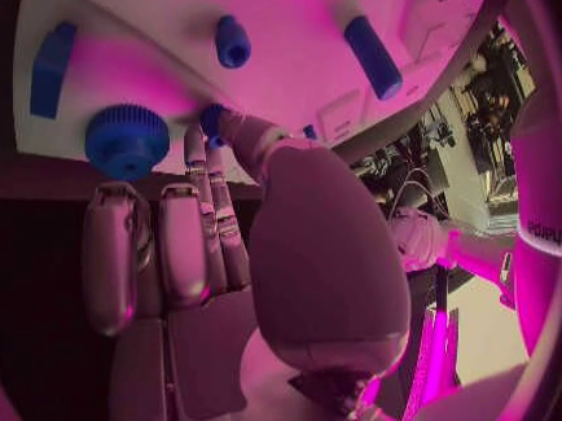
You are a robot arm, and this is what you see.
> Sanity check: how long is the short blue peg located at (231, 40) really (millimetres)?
19 mm
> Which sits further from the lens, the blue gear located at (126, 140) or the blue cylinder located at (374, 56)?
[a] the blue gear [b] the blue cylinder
[a] the blue gear
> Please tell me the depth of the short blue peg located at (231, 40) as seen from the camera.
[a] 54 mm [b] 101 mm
[a] 54 mm
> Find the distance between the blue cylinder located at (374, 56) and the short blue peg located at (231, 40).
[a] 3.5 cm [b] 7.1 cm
[b] 7.1 cm
